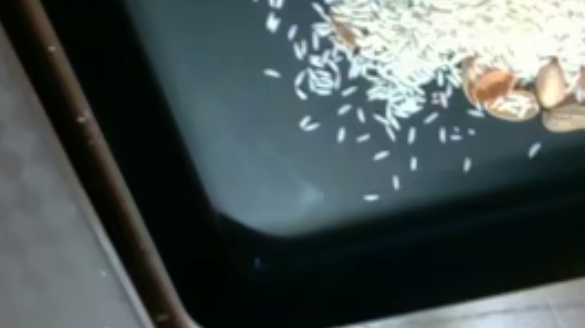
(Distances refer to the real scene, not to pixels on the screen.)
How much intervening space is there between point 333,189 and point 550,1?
0.358 feet

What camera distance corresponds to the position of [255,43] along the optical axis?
0.270 m

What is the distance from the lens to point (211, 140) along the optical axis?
28.9 cm

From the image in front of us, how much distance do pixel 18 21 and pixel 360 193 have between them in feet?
0.489

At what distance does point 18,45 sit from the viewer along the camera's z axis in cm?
28.4

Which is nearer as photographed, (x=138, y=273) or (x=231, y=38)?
(x=231, y=38)

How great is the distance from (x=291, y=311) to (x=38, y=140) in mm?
125

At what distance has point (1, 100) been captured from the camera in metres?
0.295

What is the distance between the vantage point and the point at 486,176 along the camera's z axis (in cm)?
28.0

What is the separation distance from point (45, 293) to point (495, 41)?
22.6 cm

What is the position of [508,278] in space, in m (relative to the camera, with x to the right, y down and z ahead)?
(0.081, 0.043, 0.268)

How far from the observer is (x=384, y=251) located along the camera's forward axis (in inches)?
11.71

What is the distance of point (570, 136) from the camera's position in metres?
0.268

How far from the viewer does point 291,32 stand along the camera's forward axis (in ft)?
0.872

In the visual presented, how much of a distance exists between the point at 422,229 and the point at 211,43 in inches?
4.43

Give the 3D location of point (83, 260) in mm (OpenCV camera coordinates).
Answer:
(-92, 43, 322)

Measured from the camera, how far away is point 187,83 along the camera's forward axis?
281mm

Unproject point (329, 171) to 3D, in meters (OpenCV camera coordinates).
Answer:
(0.015, 0.003, 0.288)

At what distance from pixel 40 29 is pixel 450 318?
20.7cm

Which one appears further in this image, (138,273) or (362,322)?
(138,273)
